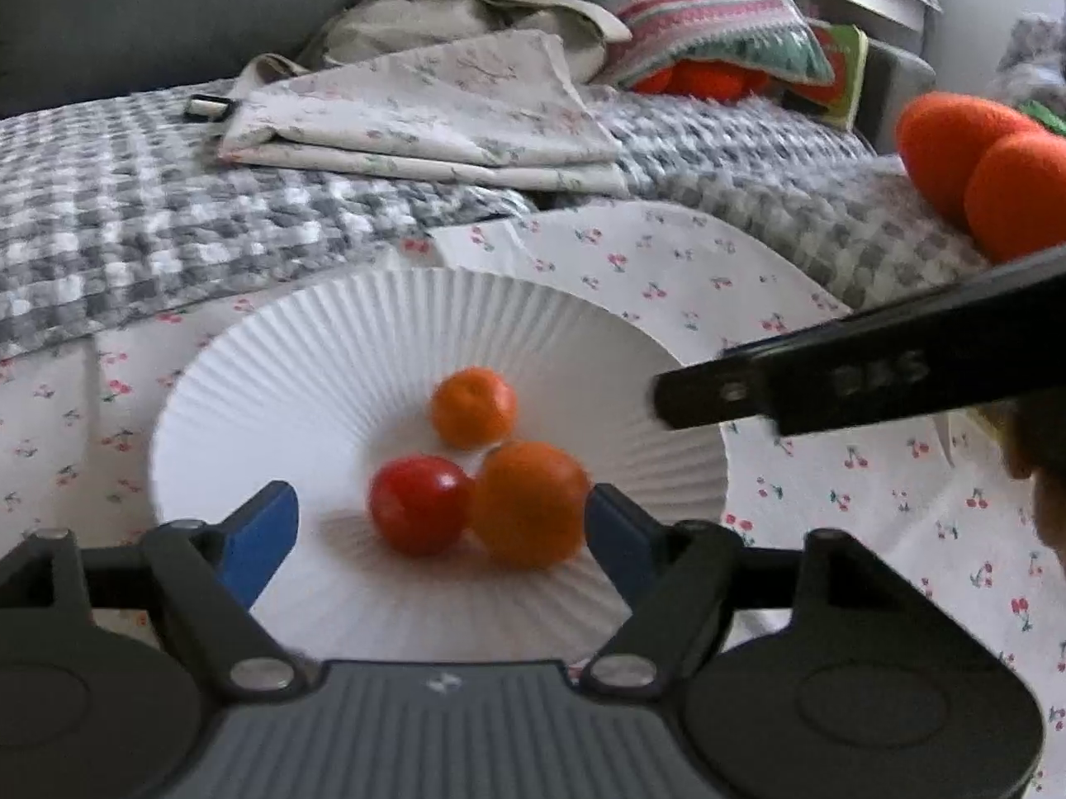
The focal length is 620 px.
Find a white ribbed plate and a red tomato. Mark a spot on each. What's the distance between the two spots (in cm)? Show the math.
White ribbed plate: at (284, 389), depth ≈ 25.7 cm
Red tomato: at (420, 517), depth ≈ 20.1 cm
Difference in the image plane ≈ 7.2 cm
Depth difference = 25.7 - 20.1 = 5.6 cm
Straight-line distance = √(difference in the image plane² + depth difference²) = √(7.2² + 5.6²) = 9.1 cm
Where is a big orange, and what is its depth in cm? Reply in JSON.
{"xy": [528, 503], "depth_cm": 18.7}
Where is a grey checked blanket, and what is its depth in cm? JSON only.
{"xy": [36, 255], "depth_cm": 31.3}
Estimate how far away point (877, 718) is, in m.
0.043
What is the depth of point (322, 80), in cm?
54.1
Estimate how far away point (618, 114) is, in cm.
54.4
